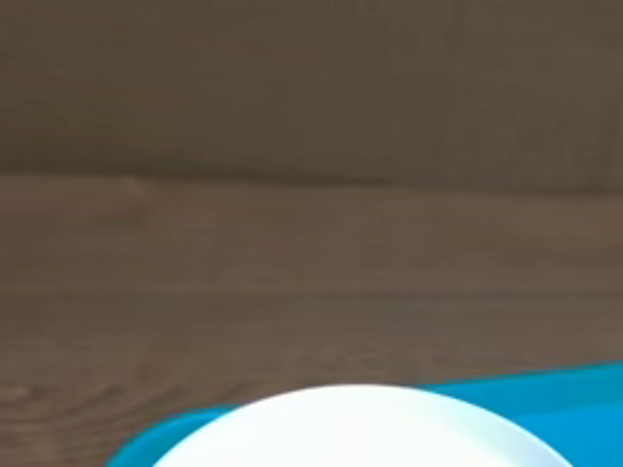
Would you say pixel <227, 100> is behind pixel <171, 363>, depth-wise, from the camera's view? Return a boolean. True
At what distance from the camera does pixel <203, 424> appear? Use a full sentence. In this image, the depth of pixel <203, 424> is roughly 13.7 inches.
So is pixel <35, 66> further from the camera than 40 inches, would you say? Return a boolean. False
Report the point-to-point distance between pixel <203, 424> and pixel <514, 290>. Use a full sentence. Taking depth into account, pixel <203, 424> and pixel <514, 290> are 9.1 inches apart.
